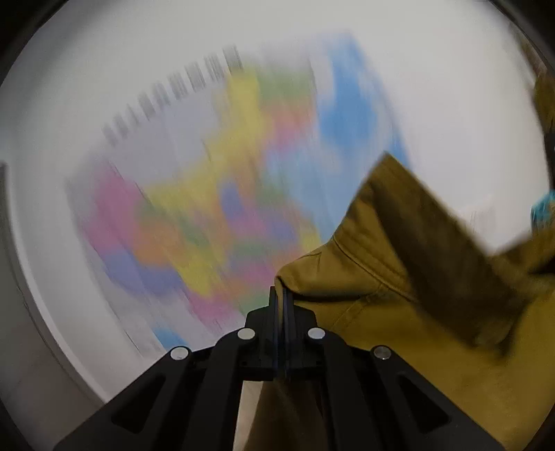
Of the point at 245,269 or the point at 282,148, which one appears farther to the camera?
the point at 245,269

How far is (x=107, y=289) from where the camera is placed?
46.3 centimetres

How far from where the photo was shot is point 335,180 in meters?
0.362

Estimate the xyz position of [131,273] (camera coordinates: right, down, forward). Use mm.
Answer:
(-371, 89, 438)

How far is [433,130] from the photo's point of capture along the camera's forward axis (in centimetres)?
31.9

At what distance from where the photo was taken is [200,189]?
37.5 centimetres

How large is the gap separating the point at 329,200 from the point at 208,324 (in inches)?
15.31

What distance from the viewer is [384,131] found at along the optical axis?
330 millimetres

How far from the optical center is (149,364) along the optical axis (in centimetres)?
54.0

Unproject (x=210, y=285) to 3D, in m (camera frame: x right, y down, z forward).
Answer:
(-0.146, 0.102, 0.431)

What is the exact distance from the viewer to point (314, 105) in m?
0.325

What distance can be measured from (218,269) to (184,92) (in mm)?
375

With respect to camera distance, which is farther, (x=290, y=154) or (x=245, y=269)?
(x=245, y=269)

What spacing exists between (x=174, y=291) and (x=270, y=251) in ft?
0.825

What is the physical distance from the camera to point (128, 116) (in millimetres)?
331

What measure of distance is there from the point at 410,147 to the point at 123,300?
0.799 meters

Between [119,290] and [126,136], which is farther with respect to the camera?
[119,290]

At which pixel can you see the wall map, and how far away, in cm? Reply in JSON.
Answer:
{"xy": [222, 208], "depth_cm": 38.4}
